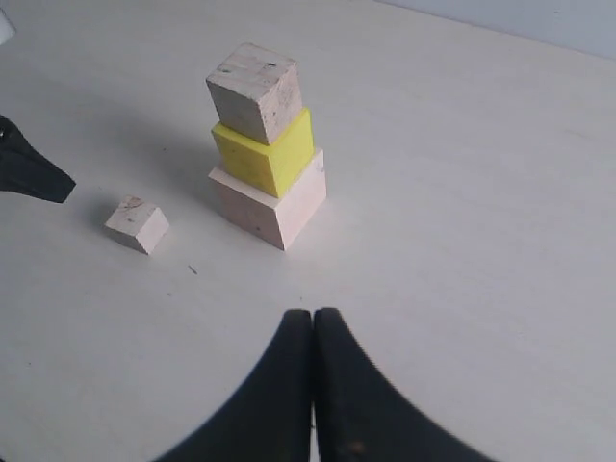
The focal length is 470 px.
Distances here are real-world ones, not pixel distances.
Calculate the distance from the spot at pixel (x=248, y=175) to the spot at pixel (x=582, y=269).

32.6 centimeters.

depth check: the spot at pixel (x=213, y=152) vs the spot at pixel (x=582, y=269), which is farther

The spot at pixel (x=213, y=152).

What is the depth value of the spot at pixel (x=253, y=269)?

48.7 centimeters.

